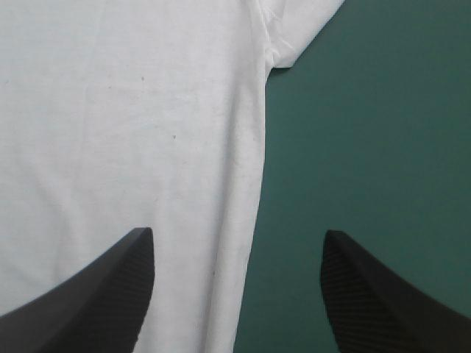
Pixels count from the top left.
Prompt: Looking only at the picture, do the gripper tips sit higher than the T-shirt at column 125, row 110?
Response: no

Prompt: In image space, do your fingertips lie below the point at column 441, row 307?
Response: no

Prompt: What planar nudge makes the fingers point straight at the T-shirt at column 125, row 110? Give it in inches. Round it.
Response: left by 3 inches, up by 0 inches

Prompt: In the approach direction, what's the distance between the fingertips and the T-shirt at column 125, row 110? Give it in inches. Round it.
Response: 7 inches

